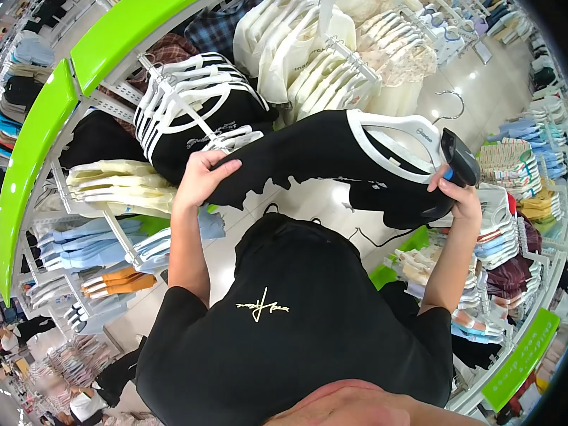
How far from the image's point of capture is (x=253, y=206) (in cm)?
156.2

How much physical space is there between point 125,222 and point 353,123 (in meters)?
1.170

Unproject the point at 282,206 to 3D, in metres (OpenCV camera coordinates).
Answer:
(-0.008, -0.044, 1.573)

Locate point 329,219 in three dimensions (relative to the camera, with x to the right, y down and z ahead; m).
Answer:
(0.322, 0.046, 1.525)

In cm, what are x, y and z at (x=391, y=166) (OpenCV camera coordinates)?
(19.2, -8.1, 34.8)

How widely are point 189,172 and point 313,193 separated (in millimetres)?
1200

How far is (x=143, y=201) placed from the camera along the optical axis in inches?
19.94

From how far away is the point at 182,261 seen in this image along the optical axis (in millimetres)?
401

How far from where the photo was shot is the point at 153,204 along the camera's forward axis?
535 mm

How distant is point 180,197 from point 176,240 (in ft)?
0.294

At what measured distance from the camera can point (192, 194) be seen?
0.376 metres

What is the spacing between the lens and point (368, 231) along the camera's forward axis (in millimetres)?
1520

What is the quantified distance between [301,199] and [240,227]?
475 mm

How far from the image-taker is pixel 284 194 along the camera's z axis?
5.144 ft

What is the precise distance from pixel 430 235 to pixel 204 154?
4.820 feet

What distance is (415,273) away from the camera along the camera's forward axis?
0.786m

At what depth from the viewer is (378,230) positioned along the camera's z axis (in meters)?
1.565
